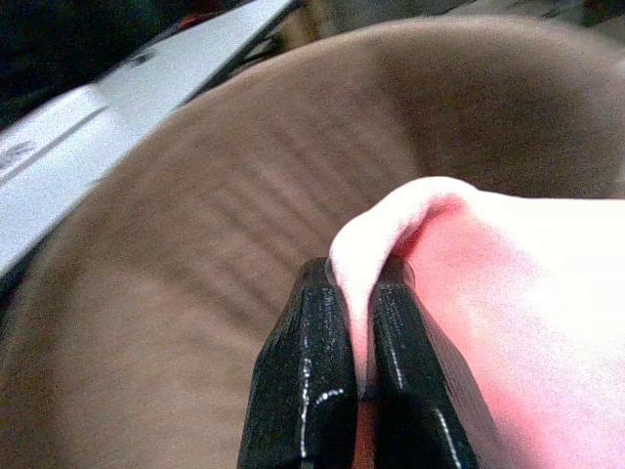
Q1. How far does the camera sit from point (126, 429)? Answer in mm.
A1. Approximately 332 mm.

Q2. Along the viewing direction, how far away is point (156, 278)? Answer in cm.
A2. Estimated at 41.9 cm.

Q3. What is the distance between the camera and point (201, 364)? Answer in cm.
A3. Point (201, 364) sits about 41.3 cm away.

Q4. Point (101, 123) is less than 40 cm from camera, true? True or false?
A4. False

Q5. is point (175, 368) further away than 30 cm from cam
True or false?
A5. True

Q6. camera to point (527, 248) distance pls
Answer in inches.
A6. Somewhere near 4.2 in.

